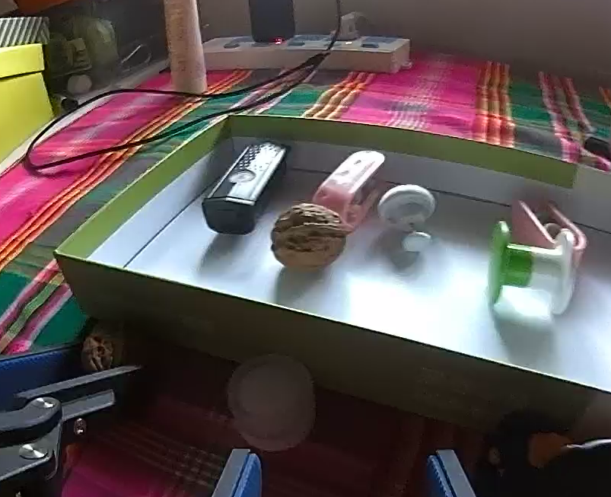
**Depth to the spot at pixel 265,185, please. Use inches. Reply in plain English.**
The spot at pixel 265,185 sits about 9.0 inches away.

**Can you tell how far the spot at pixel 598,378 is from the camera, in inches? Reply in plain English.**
It's about 5.6 inches away.

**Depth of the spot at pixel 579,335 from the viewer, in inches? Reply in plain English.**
Approximately 6.4 inches.

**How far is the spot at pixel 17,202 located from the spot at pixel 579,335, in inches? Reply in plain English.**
About 14.5 inches apart.

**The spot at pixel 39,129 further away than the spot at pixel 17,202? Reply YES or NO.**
YES

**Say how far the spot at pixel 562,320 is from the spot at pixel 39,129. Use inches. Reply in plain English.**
Estimated: 20.8 inches.

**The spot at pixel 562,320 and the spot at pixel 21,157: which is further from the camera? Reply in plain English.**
The spot at pixel 21,157 sits farther back.

